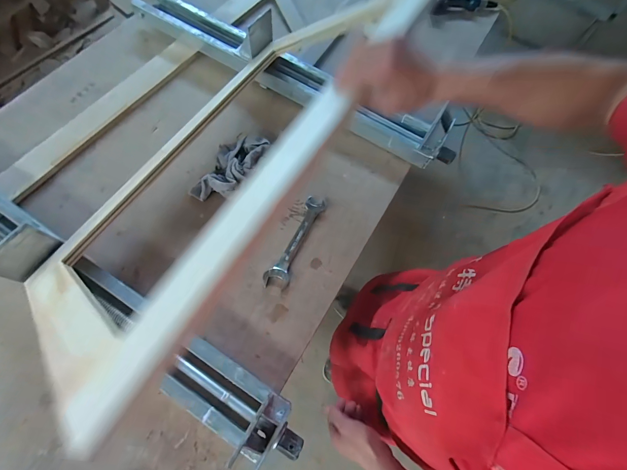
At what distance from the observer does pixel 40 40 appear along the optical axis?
1.955 metres

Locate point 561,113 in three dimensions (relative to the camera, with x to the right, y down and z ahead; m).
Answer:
(0.308, -0.150, 0.387)

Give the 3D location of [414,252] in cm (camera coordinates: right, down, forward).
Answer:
(56.0, 9.7, 172.2)

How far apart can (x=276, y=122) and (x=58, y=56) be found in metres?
2.169

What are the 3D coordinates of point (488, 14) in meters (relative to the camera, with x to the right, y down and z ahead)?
(0.650, -0.817, 1.146)

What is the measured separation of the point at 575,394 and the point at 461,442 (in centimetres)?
12.3

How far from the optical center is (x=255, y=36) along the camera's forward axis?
2.592ft

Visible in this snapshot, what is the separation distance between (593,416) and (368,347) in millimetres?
467

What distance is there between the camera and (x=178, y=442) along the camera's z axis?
1.763ft

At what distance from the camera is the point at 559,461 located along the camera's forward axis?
0.594ft

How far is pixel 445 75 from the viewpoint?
14.72 inches

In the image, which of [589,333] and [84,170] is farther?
[84,170]

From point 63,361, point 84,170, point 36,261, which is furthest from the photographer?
point 84,170

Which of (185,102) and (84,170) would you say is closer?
(84,170)

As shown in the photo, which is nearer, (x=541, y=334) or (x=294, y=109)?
(x=541, y=334)

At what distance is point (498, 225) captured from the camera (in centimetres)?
168.9

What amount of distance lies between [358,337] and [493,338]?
0.442 metres

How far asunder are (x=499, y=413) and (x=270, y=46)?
2.966 feet

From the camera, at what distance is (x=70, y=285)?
456 mm

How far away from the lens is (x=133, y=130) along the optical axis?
0.799 m

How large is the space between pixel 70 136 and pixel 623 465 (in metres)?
1.047

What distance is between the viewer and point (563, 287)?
22.9 centimetres

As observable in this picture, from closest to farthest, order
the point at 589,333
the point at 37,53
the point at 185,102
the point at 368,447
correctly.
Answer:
the point at 589,333 < the point at 368,447 < the point at 185,102 < the point at 37,53
